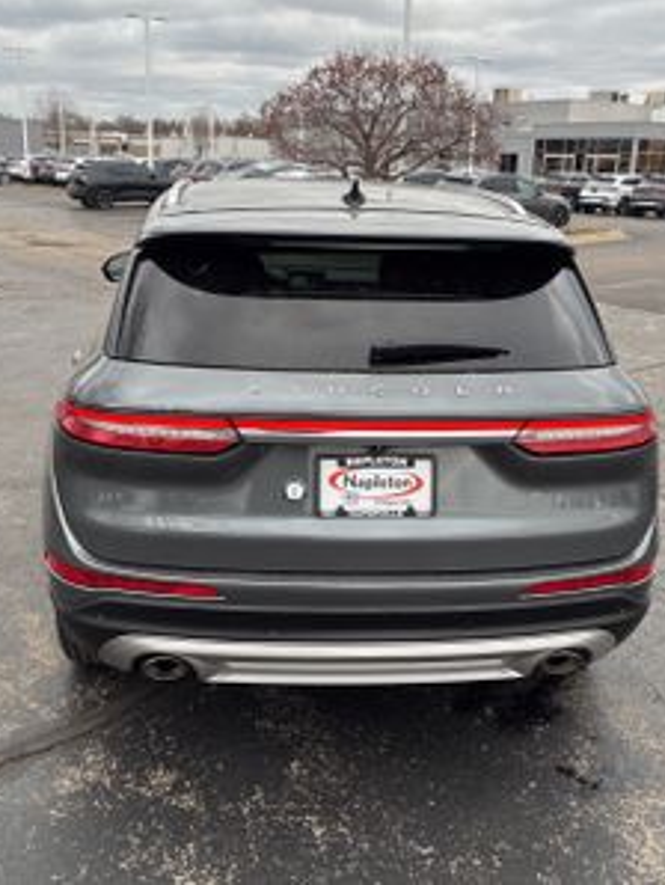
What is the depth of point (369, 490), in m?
2.340
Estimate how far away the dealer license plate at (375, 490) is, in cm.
235.0
